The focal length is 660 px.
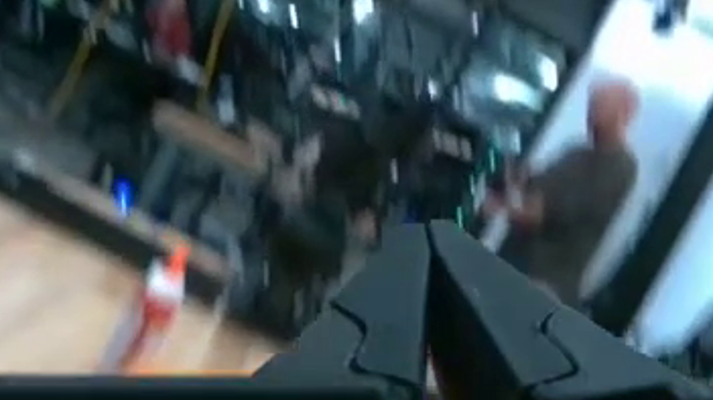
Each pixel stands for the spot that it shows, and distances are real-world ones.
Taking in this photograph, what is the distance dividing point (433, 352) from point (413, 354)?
0.094ft

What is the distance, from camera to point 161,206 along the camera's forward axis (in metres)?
2.465

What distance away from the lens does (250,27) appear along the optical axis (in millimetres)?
4367

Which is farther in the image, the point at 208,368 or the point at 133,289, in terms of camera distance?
the point at 133,289

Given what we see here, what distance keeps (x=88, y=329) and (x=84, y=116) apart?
14.234 feet

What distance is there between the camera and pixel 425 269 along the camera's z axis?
0.087m

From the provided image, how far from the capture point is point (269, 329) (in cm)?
79.2

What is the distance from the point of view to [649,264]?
786 millimetres

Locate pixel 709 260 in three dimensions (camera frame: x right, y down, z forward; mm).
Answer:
(1928, 331, 3575)

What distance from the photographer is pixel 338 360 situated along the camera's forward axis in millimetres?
64

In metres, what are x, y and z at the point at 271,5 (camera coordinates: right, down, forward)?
(-0.571, -1.308, 4.335)

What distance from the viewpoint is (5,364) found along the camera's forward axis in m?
0.490

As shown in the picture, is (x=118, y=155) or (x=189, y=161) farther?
(x=118, y=155)

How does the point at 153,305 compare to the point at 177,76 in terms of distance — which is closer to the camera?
the point at 153,305

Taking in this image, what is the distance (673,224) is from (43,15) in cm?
463.6

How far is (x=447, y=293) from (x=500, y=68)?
14.190 feet

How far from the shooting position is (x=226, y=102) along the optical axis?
4463 millimetres
